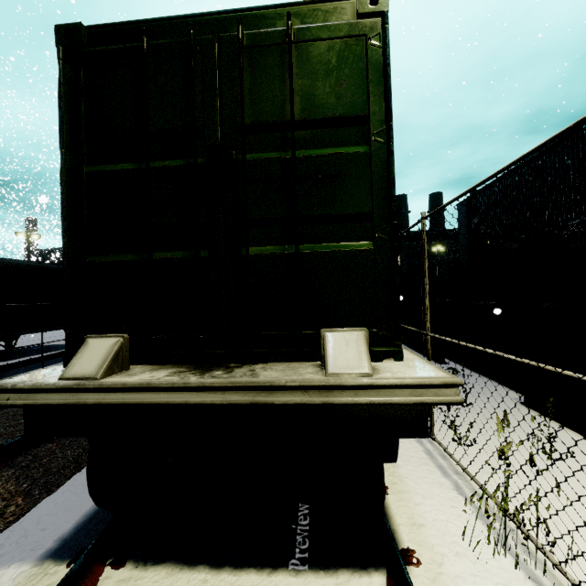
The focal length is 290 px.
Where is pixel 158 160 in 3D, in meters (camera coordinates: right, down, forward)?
(-1.05, -1.04, 2.29)

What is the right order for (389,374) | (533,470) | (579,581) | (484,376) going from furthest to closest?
1. (484,376)
2. (533,470)
3. (579,581)
4. (389,374)

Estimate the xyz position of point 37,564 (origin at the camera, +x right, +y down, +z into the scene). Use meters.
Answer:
(-1.88, 1.99, 2.15)

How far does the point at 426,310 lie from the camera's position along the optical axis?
158 inches

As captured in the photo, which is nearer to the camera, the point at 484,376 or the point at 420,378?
the point at 420,378

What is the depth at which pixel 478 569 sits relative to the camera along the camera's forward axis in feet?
6.58

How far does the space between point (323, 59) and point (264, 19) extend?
1.79ft

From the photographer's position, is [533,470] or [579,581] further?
[533,470]

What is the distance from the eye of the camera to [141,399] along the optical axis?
176cm

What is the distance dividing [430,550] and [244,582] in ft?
4.41

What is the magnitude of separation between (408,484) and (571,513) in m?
1.42

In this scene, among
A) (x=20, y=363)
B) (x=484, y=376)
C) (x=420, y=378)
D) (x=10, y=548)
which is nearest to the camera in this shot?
(x=420, y=378)

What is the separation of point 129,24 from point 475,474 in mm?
5082

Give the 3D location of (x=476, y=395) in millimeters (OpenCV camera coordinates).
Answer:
(3661, 2036, 5844)

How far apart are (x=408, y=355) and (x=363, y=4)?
257 cm

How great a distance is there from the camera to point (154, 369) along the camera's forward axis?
2084mm

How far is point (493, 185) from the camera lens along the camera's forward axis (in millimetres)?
12578

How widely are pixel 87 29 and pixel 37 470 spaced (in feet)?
15.1

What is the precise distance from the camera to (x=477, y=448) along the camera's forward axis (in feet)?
12.6

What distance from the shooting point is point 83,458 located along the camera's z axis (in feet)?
12.5

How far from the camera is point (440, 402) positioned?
5.28 feet

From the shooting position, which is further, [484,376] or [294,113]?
[484,376]

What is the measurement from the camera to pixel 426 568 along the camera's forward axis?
2002 mm
